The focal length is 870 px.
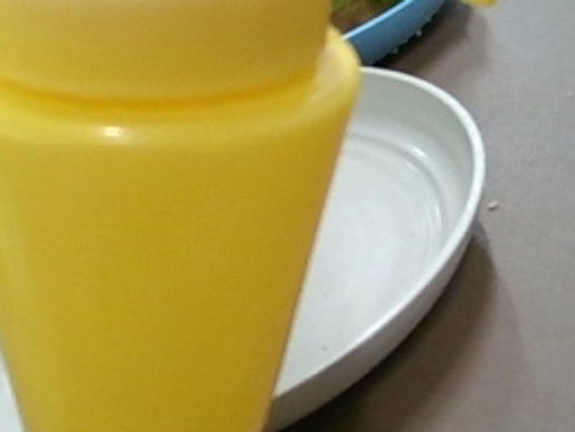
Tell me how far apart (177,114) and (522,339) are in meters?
0.164

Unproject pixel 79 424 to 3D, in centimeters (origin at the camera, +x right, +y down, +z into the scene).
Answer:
(-2.2, 2.2, 8.9)

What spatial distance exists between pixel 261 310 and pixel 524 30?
0.310 meters

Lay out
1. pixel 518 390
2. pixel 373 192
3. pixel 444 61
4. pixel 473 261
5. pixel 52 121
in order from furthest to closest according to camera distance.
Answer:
pixel 444 61, pixel 373 192, pixel 473 261, pixel 518 390, pixel 52 121

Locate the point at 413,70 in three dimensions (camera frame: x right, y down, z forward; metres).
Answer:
(0.052, -0.060, 0.371)

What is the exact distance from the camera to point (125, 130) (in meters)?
0.074

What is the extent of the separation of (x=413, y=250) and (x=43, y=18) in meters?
0.189

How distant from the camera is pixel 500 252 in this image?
251mm

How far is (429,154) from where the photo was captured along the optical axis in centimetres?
28.1

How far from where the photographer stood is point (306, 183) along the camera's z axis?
83mm

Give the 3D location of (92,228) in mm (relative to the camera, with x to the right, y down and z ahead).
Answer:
(-18, 1, 77)

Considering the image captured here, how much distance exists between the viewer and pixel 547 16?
371mm

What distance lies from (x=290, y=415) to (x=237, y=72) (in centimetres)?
13.5

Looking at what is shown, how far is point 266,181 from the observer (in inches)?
3.11

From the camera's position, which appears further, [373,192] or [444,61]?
[444,61]

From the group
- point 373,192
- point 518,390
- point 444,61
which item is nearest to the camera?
point 518,390

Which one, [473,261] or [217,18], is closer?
[217,18]

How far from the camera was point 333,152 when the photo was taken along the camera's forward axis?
85 mm

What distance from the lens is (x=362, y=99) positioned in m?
0.316

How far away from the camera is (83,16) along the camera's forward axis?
72 millimetres
